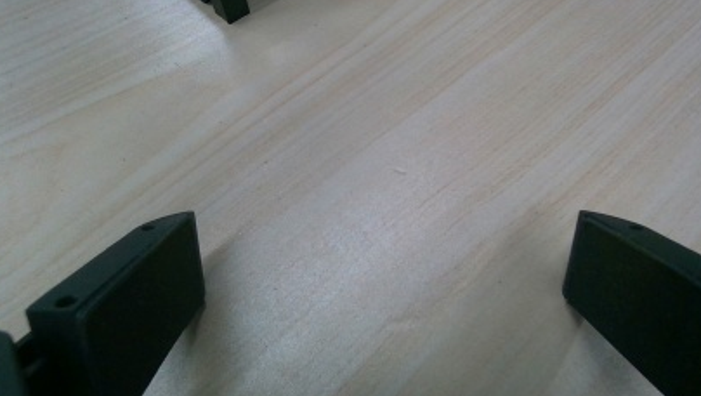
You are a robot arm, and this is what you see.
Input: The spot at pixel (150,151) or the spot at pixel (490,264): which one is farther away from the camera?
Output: That's the spot at pixel (150,151).
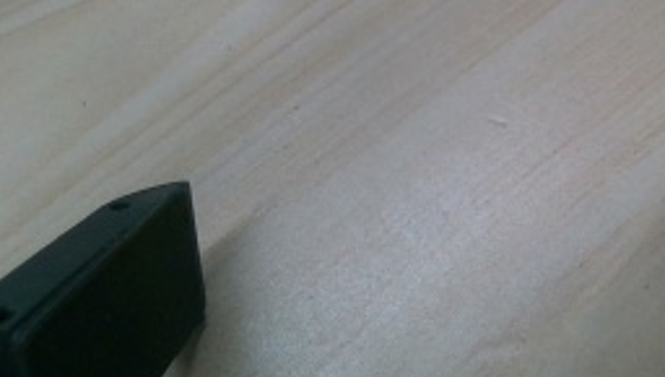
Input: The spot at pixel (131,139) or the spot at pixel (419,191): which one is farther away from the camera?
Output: That's the spot at pixel (131,139).
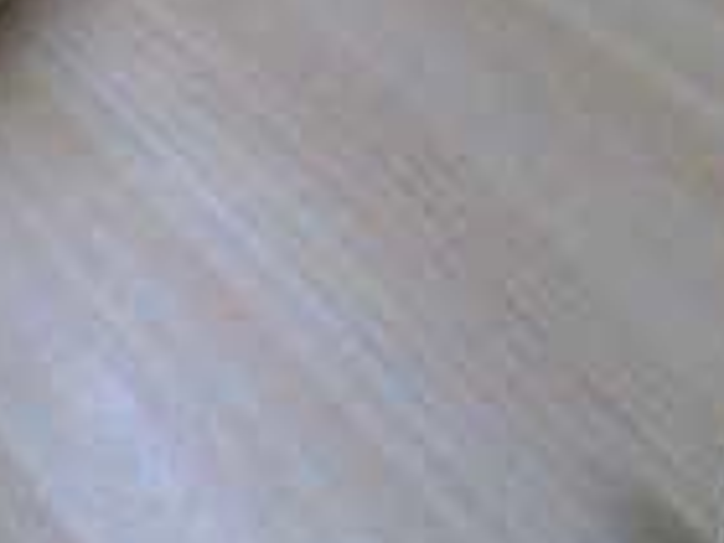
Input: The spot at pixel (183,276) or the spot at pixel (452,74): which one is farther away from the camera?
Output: That's the spot at pixel (452,74).
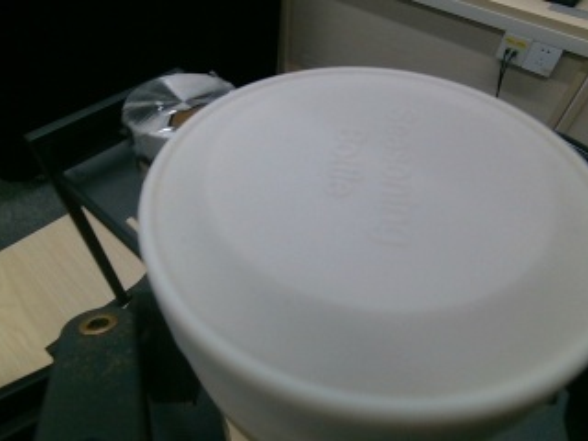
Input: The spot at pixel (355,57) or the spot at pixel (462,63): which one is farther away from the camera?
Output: That's the spot at pixel (355,57).
